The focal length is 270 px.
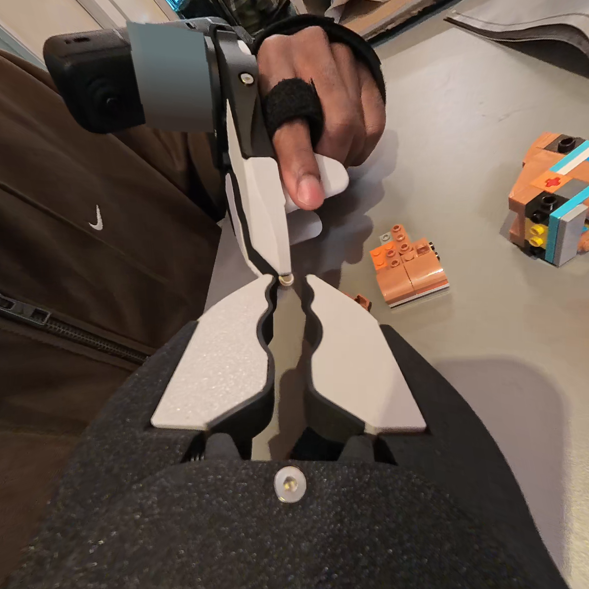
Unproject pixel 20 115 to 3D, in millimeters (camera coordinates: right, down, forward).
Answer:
(-205, -135, 200)

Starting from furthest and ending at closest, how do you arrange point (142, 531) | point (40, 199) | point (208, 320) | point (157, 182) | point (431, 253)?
point (157, 182) > point (40, 199) > point (431, 253) > point (208, 320) > point (142, 531)

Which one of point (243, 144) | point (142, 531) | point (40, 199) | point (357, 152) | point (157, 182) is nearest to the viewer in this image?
point (142, 531)

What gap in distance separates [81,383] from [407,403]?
21.0cm

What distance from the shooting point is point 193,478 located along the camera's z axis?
0.050 meters

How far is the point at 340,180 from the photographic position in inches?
5.74

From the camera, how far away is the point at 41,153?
0.202 m

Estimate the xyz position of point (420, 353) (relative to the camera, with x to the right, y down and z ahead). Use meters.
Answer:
(0.065, 0.030, 0.140)

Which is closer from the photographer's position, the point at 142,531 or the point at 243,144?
the point at 142,531

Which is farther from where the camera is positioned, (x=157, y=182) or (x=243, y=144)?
(x=157, y=182)

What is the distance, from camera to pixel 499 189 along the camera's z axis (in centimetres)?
15.4

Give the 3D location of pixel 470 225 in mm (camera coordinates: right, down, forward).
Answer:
(100, -40, 155)

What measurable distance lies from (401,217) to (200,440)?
0.584ft

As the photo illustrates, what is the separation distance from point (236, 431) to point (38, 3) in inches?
126.76

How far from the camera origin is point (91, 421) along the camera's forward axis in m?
0.179

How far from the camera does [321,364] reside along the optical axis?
0.261 ft

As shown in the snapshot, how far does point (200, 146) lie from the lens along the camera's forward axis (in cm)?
31.2

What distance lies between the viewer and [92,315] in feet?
0.642

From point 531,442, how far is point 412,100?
0.843 feet

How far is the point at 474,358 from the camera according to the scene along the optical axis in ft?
0.413

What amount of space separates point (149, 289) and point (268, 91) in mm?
179

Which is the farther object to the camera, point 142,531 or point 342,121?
point 342,121

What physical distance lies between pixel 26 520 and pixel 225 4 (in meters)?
1.947
